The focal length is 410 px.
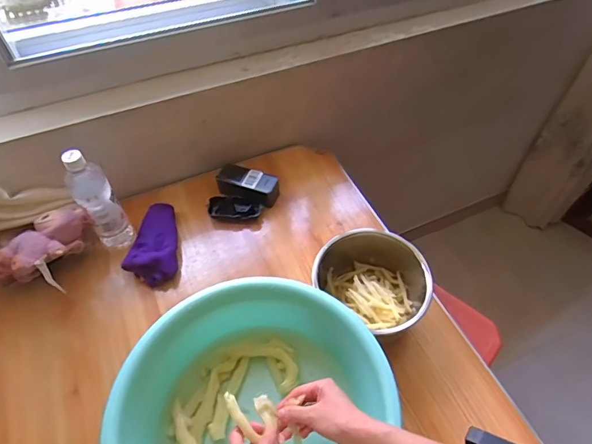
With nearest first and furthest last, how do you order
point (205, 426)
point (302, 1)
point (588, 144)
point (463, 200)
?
point (205, 426) < point (302, 1) < point (588, 144) < point (463, 200)

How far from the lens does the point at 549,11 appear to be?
1222mm

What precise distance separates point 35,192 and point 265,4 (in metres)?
0.591

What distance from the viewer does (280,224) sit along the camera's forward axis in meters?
0.885

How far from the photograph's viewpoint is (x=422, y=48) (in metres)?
1.495

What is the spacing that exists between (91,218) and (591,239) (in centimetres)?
207.8

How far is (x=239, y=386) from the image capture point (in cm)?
68.6

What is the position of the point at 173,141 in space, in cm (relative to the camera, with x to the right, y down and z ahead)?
(-25.2, -16.6, 85.9)

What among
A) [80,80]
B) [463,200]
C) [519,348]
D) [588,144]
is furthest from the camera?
[463,200]

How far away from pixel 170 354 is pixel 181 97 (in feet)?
1.606

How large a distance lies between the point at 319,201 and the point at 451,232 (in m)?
1.347

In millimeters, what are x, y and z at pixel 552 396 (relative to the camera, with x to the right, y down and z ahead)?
(1108, 754, 1744)

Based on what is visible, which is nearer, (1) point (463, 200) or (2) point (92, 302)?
(2) point (92, 302)

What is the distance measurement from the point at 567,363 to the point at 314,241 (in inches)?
60.63

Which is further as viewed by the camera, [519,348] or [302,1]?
[519,348]

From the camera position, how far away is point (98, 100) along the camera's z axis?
0.784m

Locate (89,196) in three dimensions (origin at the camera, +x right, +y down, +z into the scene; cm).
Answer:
(-36.1, -4.5, 73.5)

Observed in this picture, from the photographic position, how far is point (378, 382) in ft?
1.894

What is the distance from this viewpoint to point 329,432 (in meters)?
0.502

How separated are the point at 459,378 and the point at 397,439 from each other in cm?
27.6

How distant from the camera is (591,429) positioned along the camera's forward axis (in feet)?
5.456

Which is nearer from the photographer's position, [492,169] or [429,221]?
[492,169]

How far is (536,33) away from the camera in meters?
1.304
